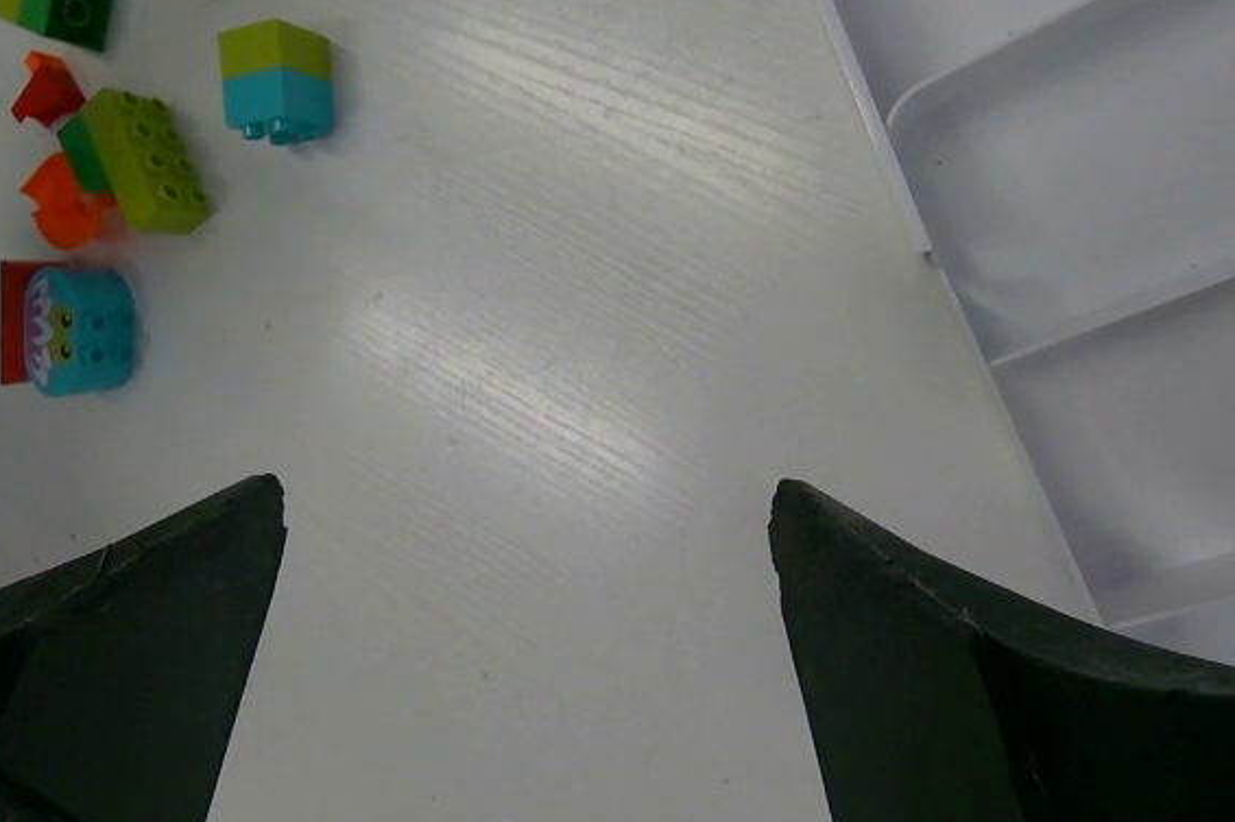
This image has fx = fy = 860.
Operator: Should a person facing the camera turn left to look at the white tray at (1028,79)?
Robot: yes
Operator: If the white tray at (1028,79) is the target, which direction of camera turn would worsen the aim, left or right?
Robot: left
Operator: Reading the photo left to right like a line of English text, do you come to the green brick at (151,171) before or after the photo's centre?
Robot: before
